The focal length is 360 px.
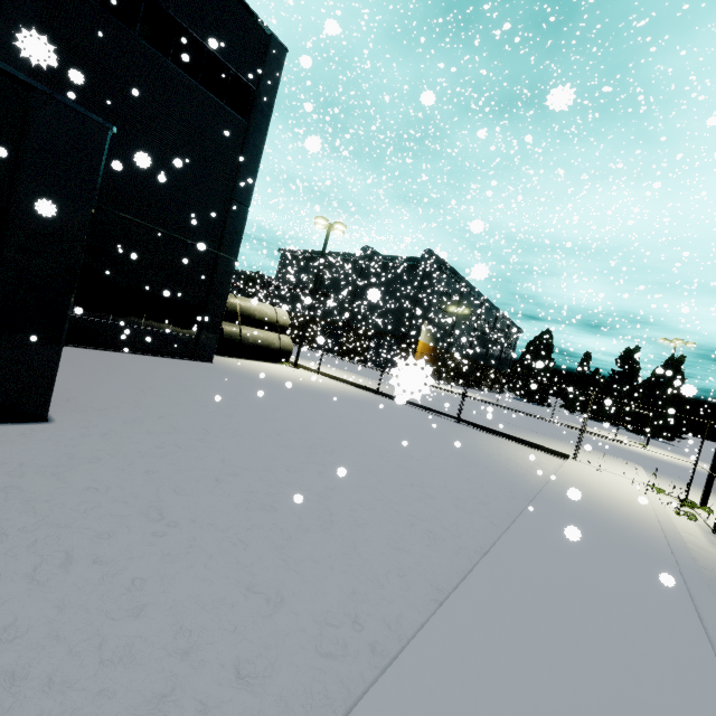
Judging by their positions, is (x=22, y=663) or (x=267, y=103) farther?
(x=267, y=103)

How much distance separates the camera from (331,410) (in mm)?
13320

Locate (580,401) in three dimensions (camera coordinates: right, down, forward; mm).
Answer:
(38595, 7486, 62219)

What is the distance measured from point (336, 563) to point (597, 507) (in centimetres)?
791

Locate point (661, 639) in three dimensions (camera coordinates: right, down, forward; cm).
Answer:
(351, 325, 414)

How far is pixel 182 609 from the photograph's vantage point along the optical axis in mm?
3080

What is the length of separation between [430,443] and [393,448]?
7.42 feet

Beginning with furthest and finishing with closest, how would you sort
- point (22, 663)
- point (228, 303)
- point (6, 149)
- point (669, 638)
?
point (228, 303)
point (6, 149)
point (669, 638)
point (22, 663)

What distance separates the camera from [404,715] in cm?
250

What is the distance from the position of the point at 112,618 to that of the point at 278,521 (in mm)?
2165

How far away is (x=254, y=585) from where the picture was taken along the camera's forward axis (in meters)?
3.57

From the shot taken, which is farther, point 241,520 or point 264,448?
point 264,448

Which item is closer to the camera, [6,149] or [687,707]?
[687,707]

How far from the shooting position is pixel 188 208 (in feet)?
49.2

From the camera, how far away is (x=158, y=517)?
427 cm

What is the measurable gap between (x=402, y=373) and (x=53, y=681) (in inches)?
120

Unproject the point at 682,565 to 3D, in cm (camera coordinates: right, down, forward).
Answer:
(591, 377, 651)

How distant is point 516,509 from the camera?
771cm

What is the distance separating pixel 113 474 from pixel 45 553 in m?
1.73

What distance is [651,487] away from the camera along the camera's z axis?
13164mm

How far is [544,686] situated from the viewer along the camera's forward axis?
3.06 metres

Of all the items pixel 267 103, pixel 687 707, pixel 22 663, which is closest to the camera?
pixel 22 663

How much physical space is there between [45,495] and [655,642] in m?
7.16
